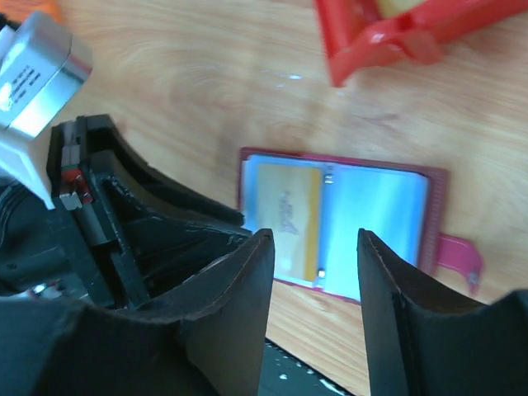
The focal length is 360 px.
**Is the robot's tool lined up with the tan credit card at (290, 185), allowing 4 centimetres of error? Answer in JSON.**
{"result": false}

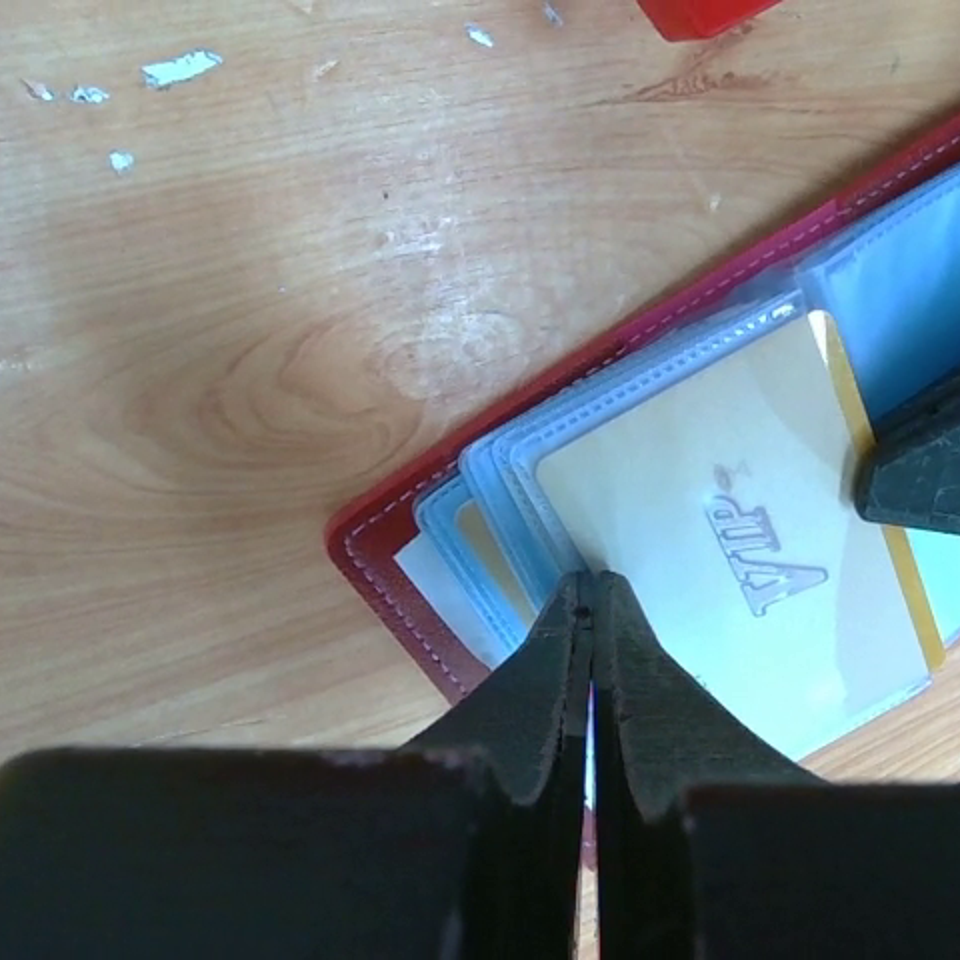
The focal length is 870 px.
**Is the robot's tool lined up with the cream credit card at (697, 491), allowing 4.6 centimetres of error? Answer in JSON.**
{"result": true}

